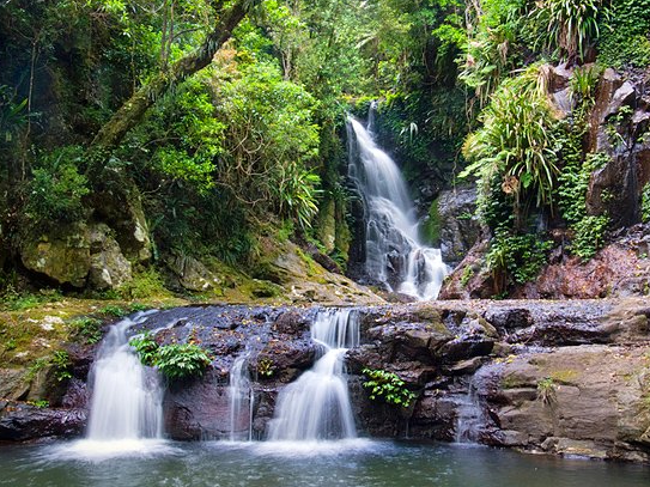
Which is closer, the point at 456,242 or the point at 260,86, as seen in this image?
the point at 260,86

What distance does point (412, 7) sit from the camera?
69.9 feet

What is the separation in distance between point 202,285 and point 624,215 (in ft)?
32.6

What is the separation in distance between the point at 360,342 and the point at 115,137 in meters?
6.65

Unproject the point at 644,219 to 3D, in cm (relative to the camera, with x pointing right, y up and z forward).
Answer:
(714, 53, 1208)

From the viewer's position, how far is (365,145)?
22.4 m

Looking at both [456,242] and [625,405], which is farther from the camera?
[456,242]

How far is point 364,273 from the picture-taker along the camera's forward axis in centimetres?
1858

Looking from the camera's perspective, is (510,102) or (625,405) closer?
(625,405)

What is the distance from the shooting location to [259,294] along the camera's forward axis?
13.6 metres

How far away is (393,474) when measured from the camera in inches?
233

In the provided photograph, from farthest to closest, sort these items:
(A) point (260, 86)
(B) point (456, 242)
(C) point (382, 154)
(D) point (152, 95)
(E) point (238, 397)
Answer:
(C) point (382, 154), (B) point (456, 242), (A) point (260, 86), (D) point (152, 95), (E) point (238, 397)

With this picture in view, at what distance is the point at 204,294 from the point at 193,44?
7.17m

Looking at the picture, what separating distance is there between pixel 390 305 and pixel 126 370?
14.3 ft

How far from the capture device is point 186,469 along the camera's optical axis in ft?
20.2

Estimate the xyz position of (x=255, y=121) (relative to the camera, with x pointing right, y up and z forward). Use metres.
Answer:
(-1.80, 3.17, 14.23)

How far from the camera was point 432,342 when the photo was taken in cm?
791

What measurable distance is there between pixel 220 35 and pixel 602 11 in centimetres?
1026

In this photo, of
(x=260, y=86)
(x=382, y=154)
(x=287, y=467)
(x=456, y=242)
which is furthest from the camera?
(x=382, y=154)

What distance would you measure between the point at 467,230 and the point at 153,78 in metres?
11.7

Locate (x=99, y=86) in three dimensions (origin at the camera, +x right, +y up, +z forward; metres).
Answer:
(-5.24, 3.65, 12.83)

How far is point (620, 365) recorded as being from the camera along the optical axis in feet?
22.4

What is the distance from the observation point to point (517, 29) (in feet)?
52.2
